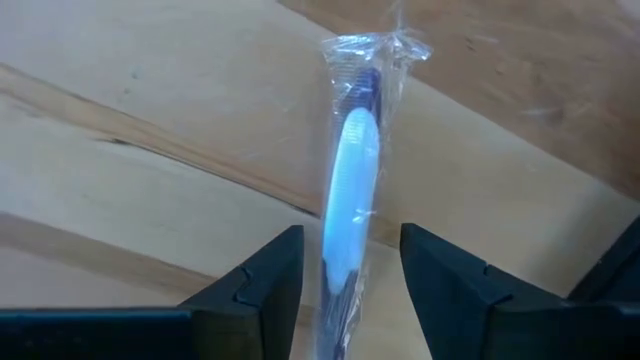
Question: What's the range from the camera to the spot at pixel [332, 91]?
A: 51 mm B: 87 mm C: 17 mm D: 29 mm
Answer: B

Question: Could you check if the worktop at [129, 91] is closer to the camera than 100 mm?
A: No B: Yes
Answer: B

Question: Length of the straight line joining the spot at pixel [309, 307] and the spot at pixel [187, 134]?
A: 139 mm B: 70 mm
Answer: B

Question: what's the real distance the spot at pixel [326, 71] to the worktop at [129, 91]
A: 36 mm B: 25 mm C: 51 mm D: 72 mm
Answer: C

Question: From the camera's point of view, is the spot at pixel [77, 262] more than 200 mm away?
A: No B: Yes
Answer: A

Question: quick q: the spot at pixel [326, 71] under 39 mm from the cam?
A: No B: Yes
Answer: A

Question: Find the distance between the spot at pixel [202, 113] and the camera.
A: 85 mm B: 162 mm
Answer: A

